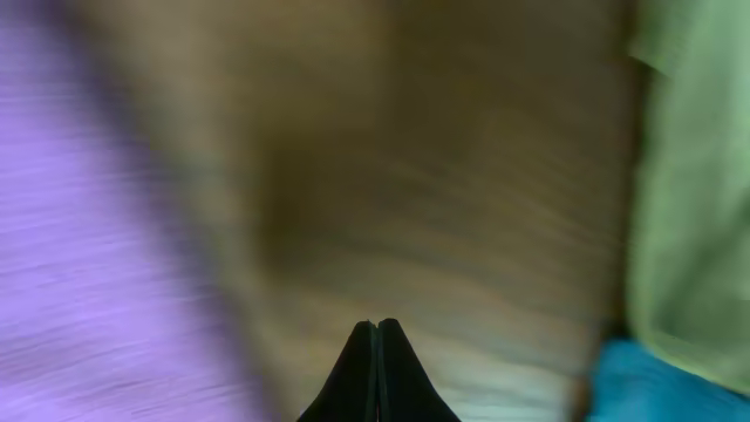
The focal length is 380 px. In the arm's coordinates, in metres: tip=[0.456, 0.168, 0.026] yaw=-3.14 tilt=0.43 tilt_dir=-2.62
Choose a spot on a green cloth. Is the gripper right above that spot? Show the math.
Green cloth: pixel (688, 279)
Going straight down, the gripper lands at: (332, 292)
Gap right in the picture: about 0.180 m
Gap up in the picture: about -0.019 m, after correcting for the viewing angle (in raw pixels, the point is above the landing spot)
Picture right, in the arm's axes = (cos(yaw), sin(yaw)) = (cos(-3.14), sin(-3.14)) = (-1.000, -0.002)
Picture up, in the arm's axes = (-sin(yaw), cos(yaw)) = (0.002, -1.000)
Move = gap right * picture right + gap up * picture up = 0.180 * (-1.000, -0.002) + (-0.019) * (0.002, -1.000) = (-0.180, 0.019) m
Target = tip + move = (0.456, 0.168) + (-0.180, 0.019) = (0.276, 0.187) m
Length of the move = sqrt((-0.180)^2 + 0.019^2) = 0.181 m
Lined up (within 0.02 m)? 0.181 >= 0.02, so no
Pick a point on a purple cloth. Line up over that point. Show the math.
Purple cloth: pixel (118, 353)
Going straight down, the gripper lands at: (332, 292)
Gap right in the picture: about -0.063 m
Gap up in the picture: about -0.010 m
Picture right, in the arm's axes = (cos(yaw), sin(yaw)) = (cos(-3.14), sin(-3.14)) = (-1.000, -0.002)
Picture up, in the arm's axes = (-sin(yaw), cos(yaw)) = (0.002, -1.000)
Move = gap right * picture right + gap up * picture up = -0.063 * (-1.000, -0.002) + (-0.010) * (0.002, -1.000) = (0.063, 0.010) m
Target = tip + move = (0.456, 0.168) + (0.063, 0.010) = (0.519, 0.178) m
Length of the move = sqrt(0.063^2 + 0.010^2) = 0.064 m
Already lined up (within 0.02 m)? 0.064 >= 0.02, so no
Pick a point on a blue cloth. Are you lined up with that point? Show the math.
Blue cloth: pixel (647, 392)
Going straight down, the gripper lands at: (332, 292)
Gap right in the picture: about 0.162 m
Gap up in the picture: about -0.077 m
Picture right, in the arm's axes = (cos(yaw), sin(yaw)) = (cos(-3.14), sin(-3.14)) = (-1.000, -0.002)
Picture up, in the arm's axes = (-sin(yaw), cos(yaw)) = (0.002, -1.000)
Move = gap right * picture right + gap up * picture up = 0.162 * (-1.000, -0.002) + (-0.077) * (0.002, -1.000) = (-0.162, 0.077) m
Target = tip + move = (0.456, 0.168) + (-0.162, 0.077) = (0.294, 0.245) m
Length of the move = sqrt((-0.162)^2 + 0.077^2) = 0.179 m
Lined up (within 0.02 m)? 0.179 >= 0.02, so no
